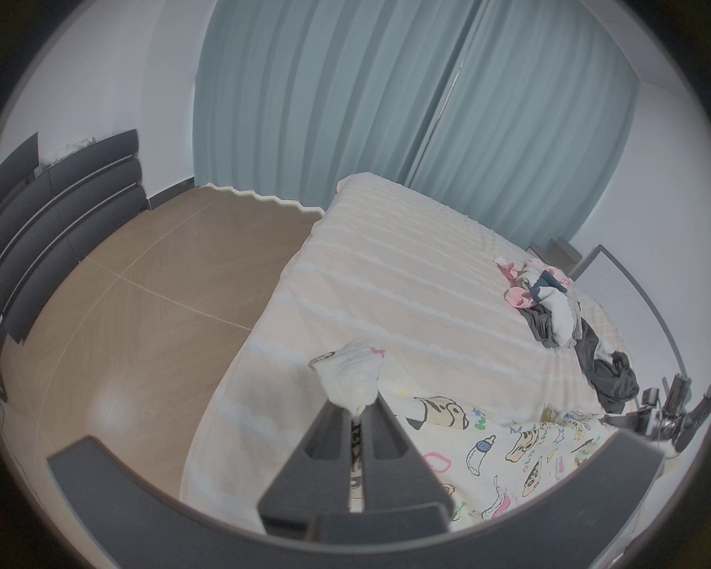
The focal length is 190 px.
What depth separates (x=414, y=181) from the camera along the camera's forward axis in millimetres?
1151

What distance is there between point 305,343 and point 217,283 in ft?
2.369

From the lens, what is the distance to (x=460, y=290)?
1.277ft

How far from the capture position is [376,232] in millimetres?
466

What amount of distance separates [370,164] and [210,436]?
139.2 centimetres

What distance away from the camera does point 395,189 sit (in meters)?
0.867

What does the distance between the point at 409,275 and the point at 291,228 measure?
99.1 cm

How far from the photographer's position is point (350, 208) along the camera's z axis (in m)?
0.537

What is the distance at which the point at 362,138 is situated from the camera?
102.3 centimetres

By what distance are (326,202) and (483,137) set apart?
1.176 m

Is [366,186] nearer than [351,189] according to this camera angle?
No

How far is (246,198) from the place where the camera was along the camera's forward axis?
1282mm

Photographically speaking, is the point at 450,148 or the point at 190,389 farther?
the point at 450,148

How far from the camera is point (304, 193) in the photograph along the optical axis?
1.321 metres

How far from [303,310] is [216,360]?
50.4 centimetres

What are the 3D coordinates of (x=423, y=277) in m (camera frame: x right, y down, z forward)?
(0.141, -0.014, 0.383)

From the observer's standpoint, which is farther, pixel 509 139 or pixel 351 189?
pixel 509 139

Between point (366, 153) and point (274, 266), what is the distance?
903 millimetres

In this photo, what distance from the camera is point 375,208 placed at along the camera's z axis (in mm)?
588

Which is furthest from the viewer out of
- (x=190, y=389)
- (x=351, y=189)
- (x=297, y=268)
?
(x=351, y=189)

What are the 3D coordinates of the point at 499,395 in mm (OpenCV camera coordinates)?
(219, 169, 223)

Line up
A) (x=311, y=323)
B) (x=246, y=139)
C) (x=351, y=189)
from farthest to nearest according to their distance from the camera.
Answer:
(x=246, y=139), (x=351, y=189), (x=311, y=323)

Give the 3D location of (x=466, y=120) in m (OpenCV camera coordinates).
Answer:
(0.673, -0.991, 0.833)
